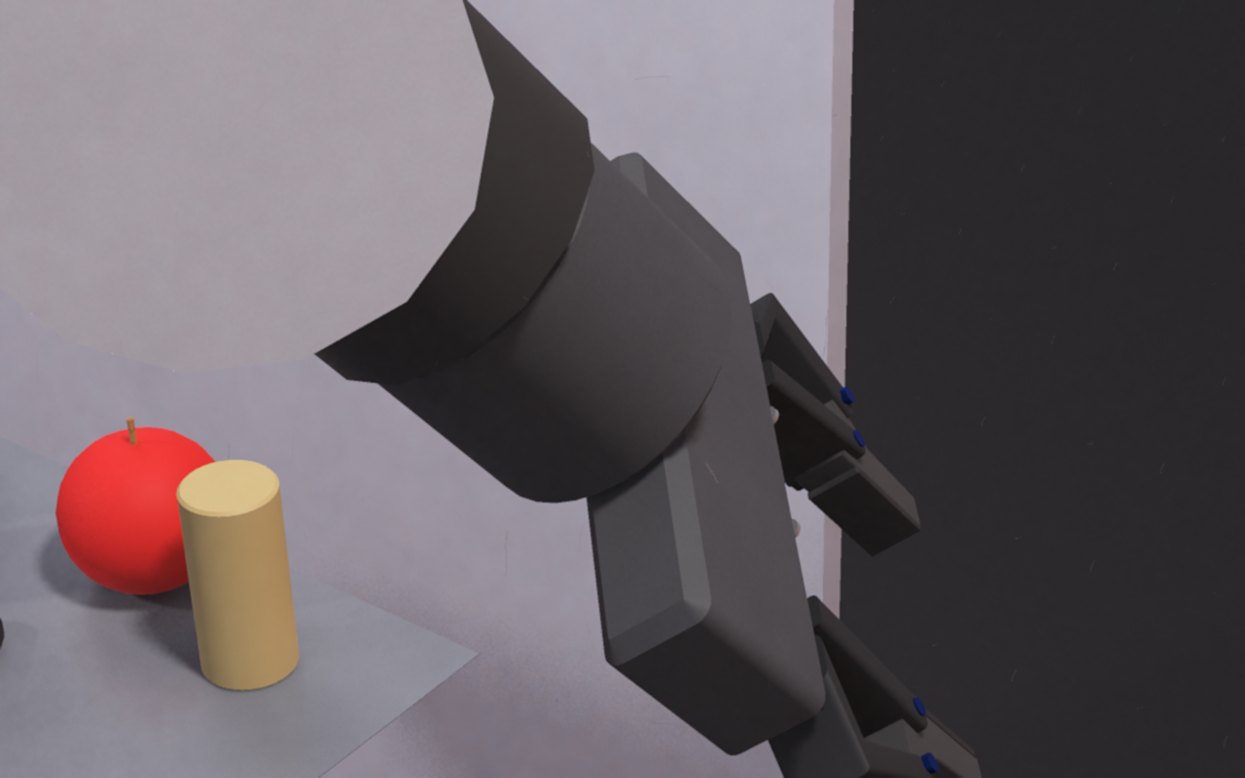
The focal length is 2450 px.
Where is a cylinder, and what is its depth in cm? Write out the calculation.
Location: (238, 574)
Edge pixels: (224, 461), (256, 688)
Size in pixels = sqrt((256 - 224)^2 + (688 - 461)^2) = 229 px
True size: about 7.8 cm
Depth = focal length * true size / size in pixels = 2450 * 7.8 / 229 = 83.4 cm
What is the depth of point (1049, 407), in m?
2.612
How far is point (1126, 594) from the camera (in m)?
2.319
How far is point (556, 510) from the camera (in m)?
1.295
